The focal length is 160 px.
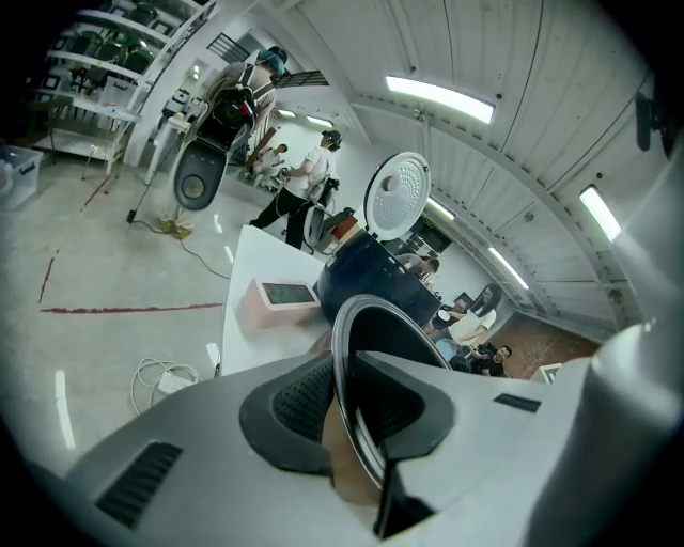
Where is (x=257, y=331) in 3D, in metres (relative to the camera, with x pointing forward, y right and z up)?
(0.228, -0.134, -0.092)

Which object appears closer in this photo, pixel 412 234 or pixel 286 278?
pixel 286 278

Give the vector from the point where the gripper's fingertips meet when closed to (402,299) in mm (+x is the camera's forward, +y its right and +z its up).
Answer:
(172, 100, 5)

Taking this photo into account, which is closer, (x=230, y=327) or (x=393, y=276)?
(x=230, y=327)

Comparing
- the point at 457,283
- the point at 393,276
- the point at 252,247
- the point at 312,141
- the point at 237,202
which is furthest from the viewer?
the point at 457,283

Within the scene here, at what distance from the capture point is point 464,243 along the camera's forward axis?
12.936 ft

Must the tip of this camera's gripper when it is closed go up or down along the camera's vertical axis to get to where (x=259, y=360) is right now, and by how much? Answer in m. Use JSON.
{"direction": "down", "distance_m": 0.069}

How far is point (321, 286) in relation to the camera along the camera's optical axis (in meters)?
0.361

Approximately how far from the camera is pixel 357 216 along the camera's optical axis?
350.2 cm

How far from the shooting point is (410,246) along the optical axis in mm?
4796

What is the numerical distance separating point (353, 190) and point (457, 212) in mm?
2433

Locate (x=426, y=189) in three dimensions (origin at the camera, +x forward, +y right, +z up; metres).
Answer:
(0.463, 0.276, 0.275)

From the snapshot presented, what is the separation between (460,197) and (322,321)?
12.863 ft

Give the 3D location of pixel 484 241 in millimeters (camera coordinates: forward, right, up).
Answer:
(3190, 3480, 767)

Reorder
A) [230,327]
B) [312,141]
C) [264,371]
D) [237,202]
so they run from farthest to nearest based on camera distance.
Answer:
1. [312,141]
2. [237,202]
3. [230,327]
4. [264,371]

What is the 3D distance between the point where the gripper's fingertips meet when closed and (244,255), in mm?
344

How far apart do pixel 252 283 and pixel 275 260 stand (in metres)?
0.202

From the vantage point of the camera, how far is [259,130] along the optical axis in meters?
3.391

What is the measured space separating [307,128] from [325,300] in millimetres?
5488

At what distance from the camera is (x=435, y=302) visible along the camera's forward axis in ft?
0.972

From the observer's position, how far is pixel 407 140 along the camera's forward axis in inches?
97.95

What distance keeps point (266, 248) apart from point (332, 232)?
3.144m

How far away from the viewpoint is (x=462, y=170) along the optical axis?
2111mm

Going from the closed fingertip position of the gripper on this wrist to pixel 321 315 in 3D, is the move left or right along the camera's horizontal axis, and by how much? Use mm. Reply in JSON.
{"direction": "left", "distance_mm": 56}

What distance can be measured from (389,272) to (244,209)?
281.5 centimetres

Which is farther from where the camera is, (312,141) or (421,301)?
(312,141)

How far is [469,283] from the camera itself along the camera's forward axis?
4051 millimetres
